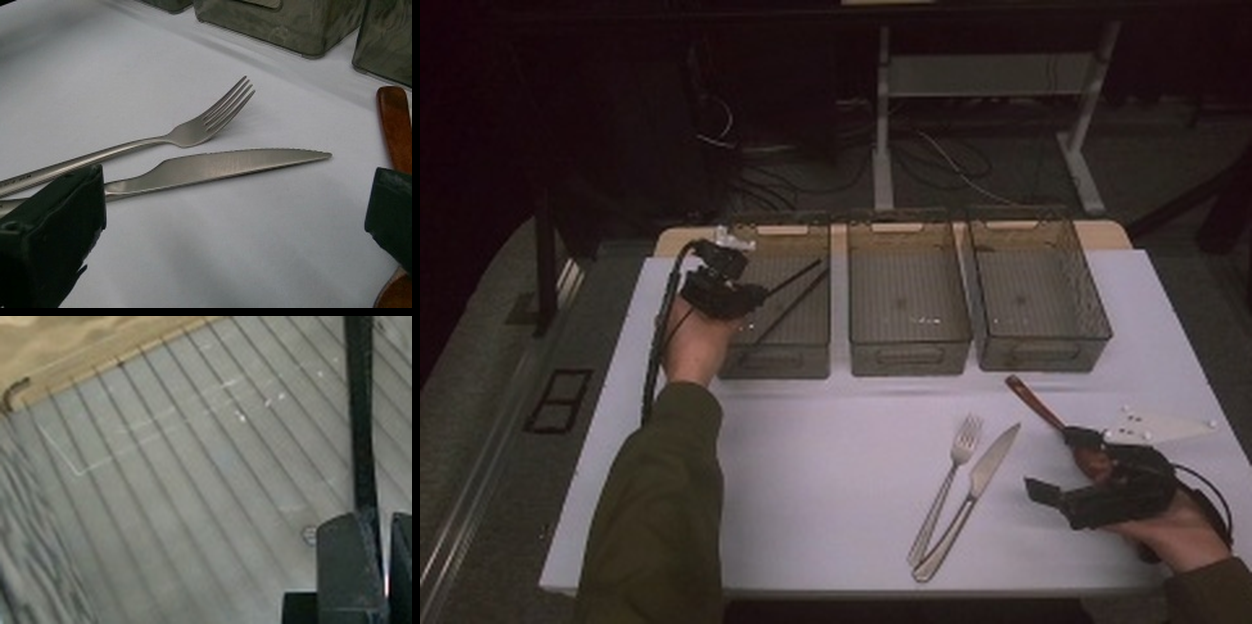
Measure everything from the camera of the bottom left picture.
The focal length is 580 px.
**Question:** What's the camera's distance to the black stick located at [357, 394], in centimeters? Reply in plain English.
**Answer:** From the lens, the black stick located at [357, 394] is about 22.3 cm away.

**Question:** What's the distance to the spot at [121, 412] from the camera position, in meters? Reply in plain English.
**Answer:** From where the picture was taken, the spot at [121, 412] is about 0.246 m away.

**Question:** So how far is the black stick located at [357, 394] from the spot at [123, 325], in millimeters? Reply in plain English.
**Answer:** The black stick located at [357, 394] and the spot at [123, 325] sit about 102 mm from each other.

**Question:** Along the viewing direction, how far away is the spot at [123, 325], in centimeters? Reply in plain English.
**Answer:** The spot at [123, 325] has a depth from the camera of 25.7 cm.

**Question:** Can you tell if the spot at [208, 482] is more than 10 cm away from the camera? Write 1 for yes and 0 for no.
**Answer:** 1

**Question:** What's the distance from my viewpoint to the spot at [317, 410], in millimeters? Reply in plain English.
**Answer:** The distance from the camera to the spot at [317, 410] is 225 mm.

